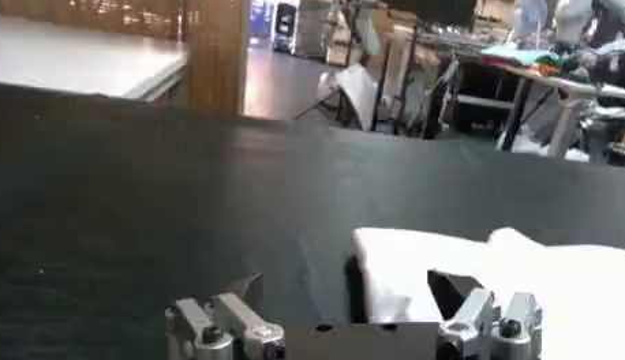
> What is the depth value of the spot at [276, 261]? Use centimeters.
31.7
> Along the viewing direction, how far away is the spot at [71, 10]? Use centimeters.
119.0
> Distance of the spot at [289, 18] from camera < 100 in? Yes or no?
No.
